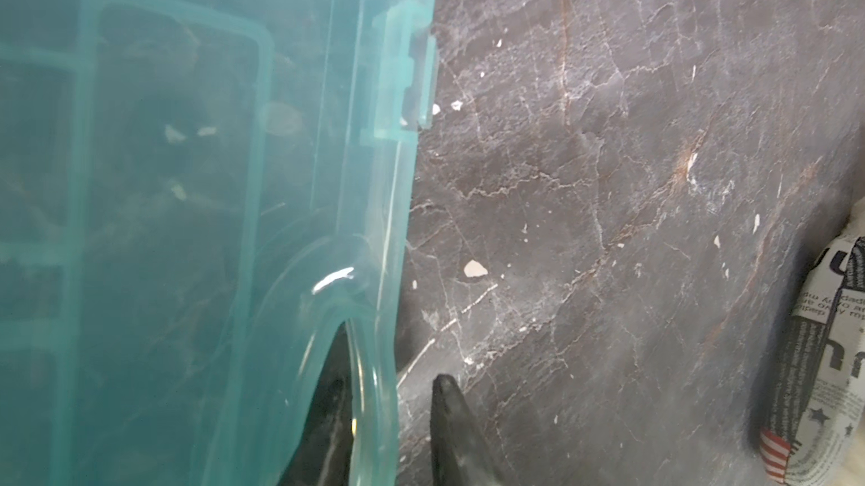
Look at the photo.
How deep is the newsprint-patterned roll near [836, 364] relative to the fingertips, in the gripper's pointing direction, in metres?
Approximately 0.093 metres.
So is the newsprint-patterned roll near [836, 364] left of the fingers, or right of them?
Confirmed: right.
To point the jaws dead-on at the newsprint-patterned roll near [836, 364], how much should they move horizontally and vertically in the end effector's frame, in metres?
Move the gripper 0.262 metres to the right and 0.097 metres down.
